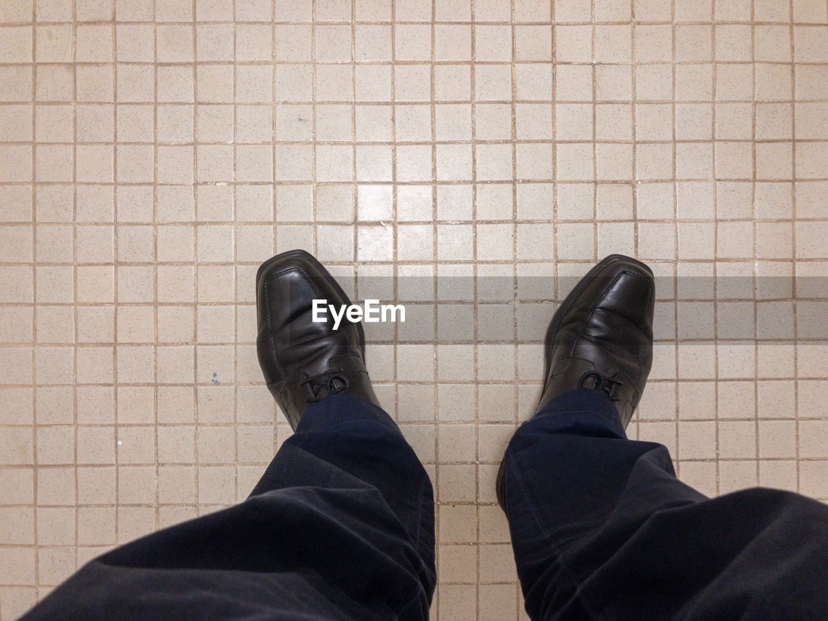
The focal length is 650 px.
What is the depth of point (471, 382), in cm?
71.4
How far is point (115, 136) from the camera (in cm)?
70.6
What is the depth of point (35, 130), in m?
0.707
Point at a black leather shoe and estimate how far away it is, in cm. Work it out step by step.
Position in the image: (603, 339)
Endpoints: (503, 505), (635, 262)
Apparent span = sqrt((635 - 503)^2 + (505 - 262)^2) = 277 px
True span ≈ 30.0 cm
Distance from the camera = focal length * true span / apparent span = 650 * 30.0 / 277 = 70.4 cm
